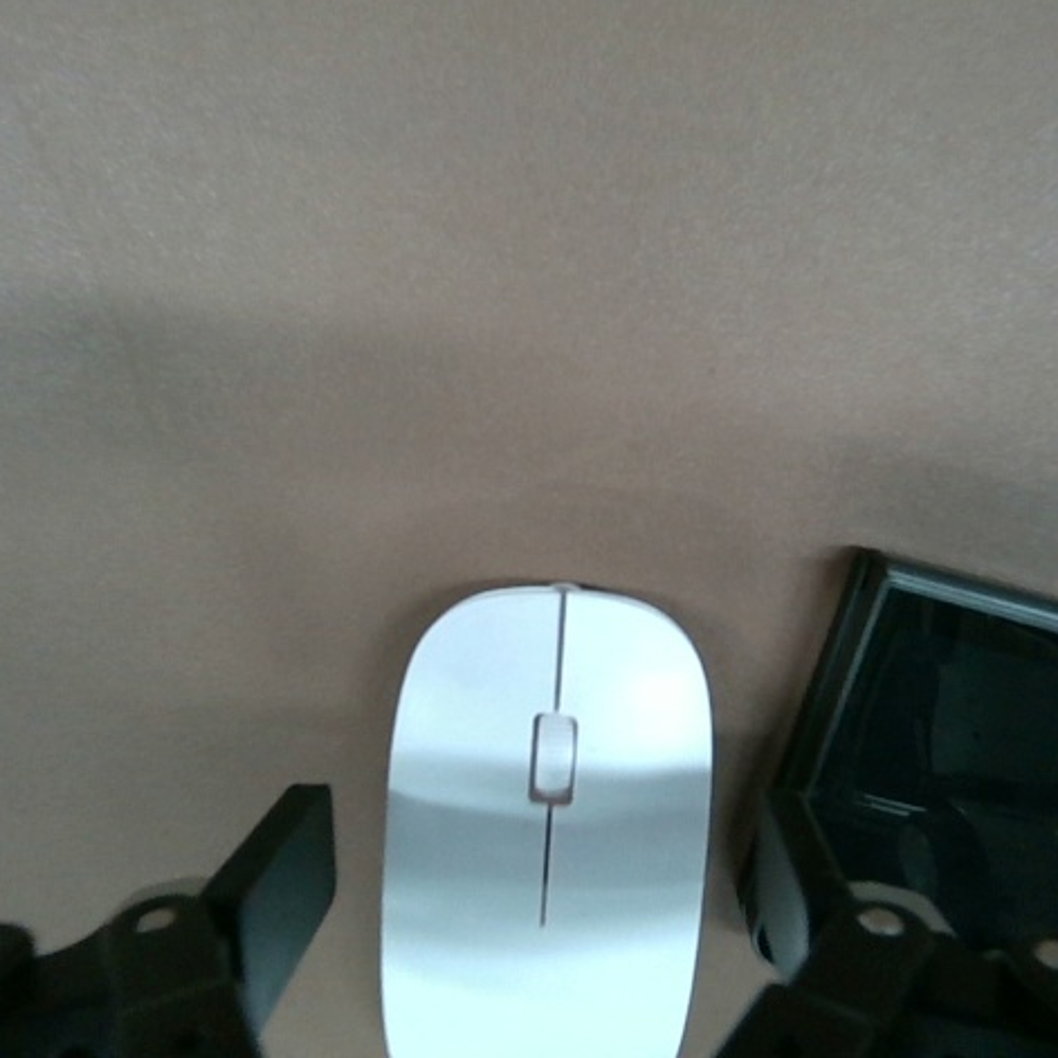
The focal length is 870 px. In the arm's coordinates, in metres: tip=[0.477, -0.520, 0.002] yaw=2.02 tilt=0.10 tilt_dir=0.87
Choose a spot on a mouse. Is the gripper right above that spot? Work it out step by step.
Mouse: pixel (551, 755)
Where the gripper would land: (545, 857)
Offset right in the image ≈ 0.002 m
Offset up in the image ≈ 0.027 m
Image right, in the arm's axes = (cos(yaw), sin(yaw)) = (cos(2.02), sin(2.02)) = (-0.434, 0.901)
Image up, in the arm's axes = (-sin(yaw), cos(yaw)) = (-0.901, -0.434)
Move = offset right × image right + offset up × image up = 0.002 × (-0.434, 0.901) + 0.027 × (-0.901, -0.434) = (-0.025, -0.010) m
Target = tip + move = (0.477, -0.520) + (-0.025, -0.010) = (0.452, -0.530) m
Length of the move = √((-0.025)² + (-0.010)²) = 0.027 m
Lined up (within 0.02 m)? 0.027 ≥ 0.02, so no
